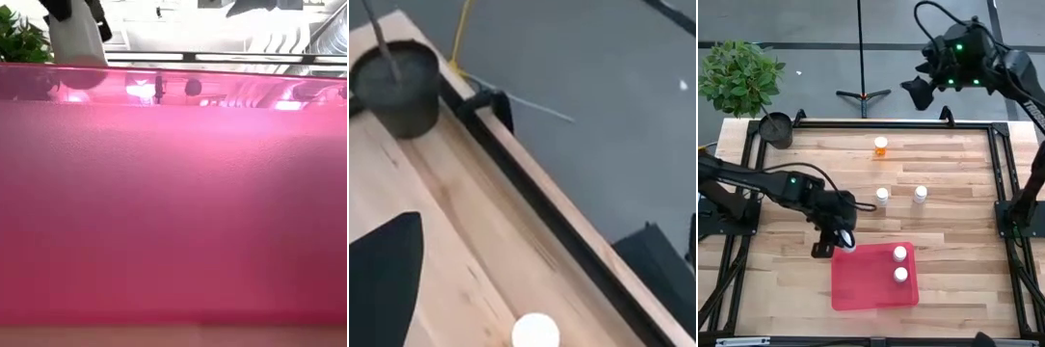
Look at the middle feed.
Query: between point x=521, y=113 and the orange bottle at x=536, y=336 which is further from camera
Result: Point x=521, y=113.
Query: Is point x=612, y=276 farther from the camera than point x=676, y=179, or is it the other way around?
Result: Point x=676, y=179.
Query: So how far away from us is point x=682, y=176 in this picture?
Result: 1.61 m.
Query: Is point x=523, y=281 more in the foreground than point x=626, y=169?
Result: Yes.
